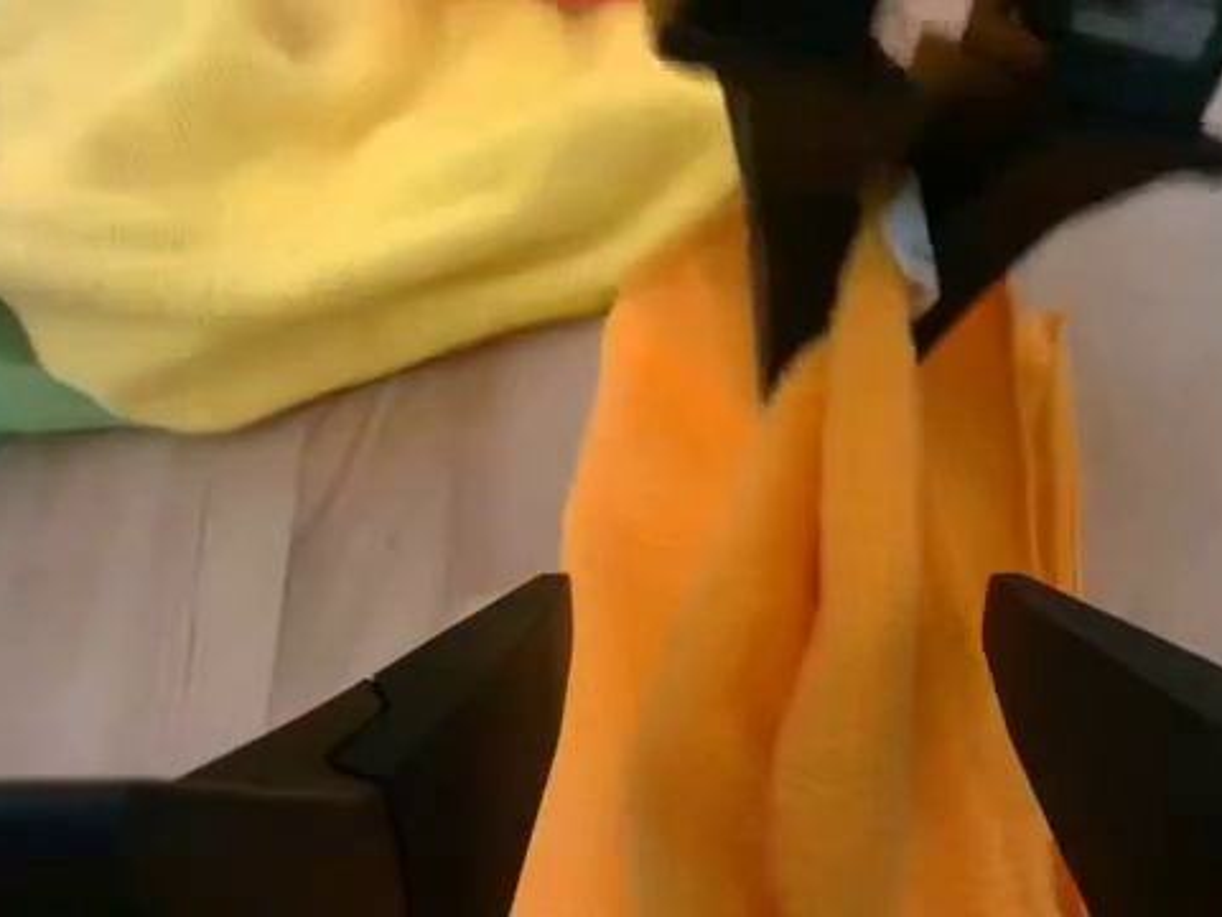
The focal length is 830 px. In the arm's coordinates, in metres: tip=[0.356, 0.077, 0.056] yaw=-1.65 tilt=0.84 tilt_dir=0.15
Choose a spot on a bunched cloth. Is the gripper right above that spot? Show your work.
Bunched cloth: pixel (823, 640)
Where the gripper would land: (802, 614)
Gap right in the image ~ 0.002 m
Gap up in the image ~ -0.004 m
Image right, in the arm's axes = (cos(yaw), sin(yaw)) = (cos(-1.65), sin(-1.65)) = (-0.079, -0.997)
Image up, in the arm's axes = (-sin(yaw), cos(yaw)) = (0.997, -0.079)
Move = gap right * image right + gap up * image up = 0.002 * (-0.079, -0.997) + (-0.004) * (0.997, -0.079) = (-0.004, -0.002) m
Goal = tip + move = (0.356, 0.077) + (-0.004, -0.002) = (0.352, 0.075) m
Length of the move = sqrt((-0.004)**2 + (-0.002)**2) = 0.004 m
Lined up (within 0.02 m)? 0.004 < 0.02, so yes
